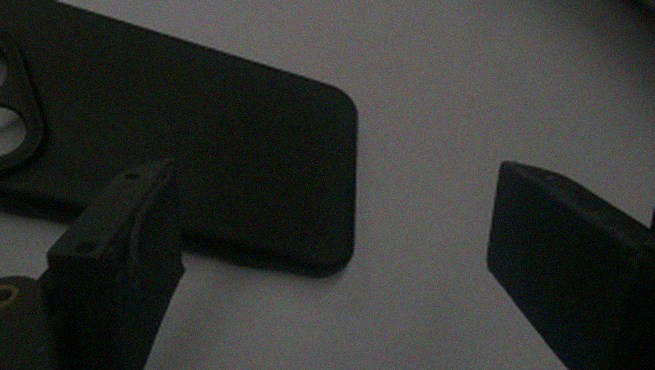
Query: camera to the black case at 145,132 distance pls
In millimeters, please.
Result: The estimated depth of the black case at 145,132 from the camera is 153mm.
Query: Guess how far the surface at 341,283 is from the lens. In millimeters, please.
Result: The surface at 341,283 is at a depth of 166mm.
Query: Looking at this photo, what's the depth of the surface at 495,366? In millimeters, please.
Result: The camera is separated from the surface at 495,366 by 174mm.
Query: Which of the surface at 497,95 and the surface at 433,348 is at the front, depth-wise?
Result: Weighing the surface at 497,95 against the surface at 433,348 for camera distance, the nearer is the surface at 433,348.
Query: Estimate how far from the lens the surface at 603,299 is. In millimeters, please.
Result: Along the camera's viewing axis, the surface at 603,299 is 80mm out.
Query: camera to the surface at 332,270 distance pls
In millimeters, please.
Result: The surface at 332,270 appears at a camera distance of 160mm.
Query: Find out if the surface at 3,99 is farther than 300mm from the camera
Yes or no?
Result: No
